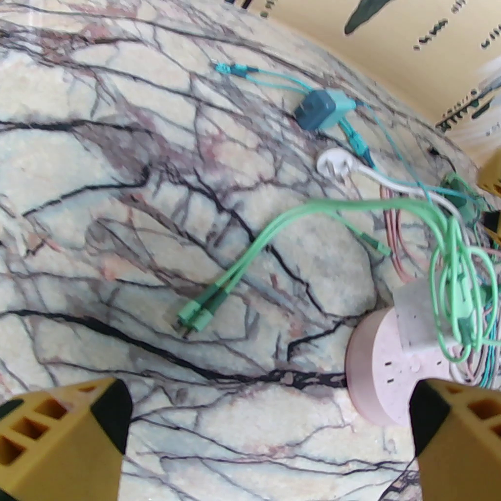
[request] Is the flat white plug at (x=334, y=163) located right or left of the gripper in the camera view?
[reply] Right.
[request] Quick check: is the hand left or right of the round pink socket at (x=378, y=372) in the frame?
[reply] Left.
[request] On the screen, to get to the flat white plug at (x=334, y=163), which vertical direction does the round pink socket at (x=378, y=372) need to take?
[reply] Up.
